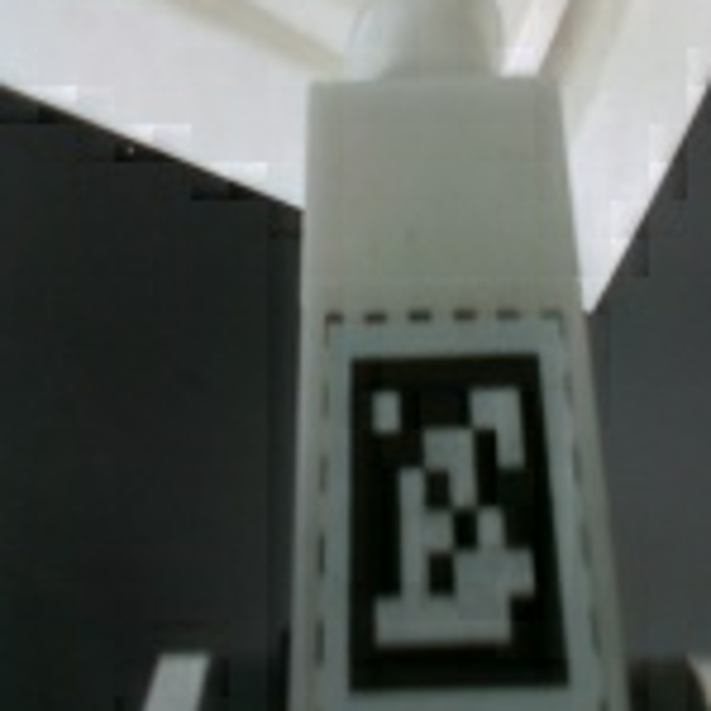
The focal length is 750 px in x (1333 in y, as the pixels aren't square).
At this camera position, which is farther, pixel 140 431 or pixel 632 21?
pixel 140 431

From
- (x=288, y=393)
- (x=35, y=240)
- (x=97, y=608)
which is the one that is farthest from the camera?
(x=97, y=608)

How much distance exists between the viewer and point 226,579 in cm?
27.8

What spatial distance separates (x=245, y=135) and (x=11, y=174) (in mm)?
79

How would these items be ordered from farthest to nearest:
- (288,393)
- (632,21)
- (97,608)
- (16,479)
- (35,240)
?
(97,608) → (16,479) → (288,393) → (35,240) → (632,21)

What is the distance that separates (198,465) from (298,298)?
0.190 feet

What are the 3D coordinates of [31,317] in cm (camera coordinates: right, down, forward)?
(-9.2, -0.6, 21.8)

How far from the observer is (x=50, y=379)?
23.0cm

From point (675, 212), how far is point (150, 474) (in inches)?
6.56

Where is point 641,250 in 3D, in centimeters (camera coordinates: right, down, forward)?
(7.7, -1.6, 20.0)

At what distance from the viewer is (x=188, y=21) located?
5.44 inches

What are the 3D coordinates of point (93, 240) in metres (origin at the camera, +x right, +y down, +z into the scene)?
(-0.070, -0.017, 0.204)

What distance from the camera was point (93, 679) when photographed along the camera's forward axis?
1.028 ft

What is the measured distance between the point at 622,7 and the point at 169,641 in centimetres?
22.6

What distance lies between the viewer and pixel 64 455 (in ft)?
0.809

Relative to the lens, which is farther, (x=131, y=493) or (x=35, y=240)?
(x=131, y=493)

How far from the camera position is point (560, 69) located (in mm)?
150

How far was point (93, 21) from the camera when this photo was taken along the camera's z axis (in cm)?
13.8

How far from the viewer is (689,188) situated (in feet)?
0.622

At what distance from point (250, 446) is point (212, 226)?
5.5cm

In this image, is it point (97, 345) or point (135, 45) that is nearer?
point (135, 45)

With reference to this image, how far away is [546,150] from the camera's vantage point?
81 millimetres
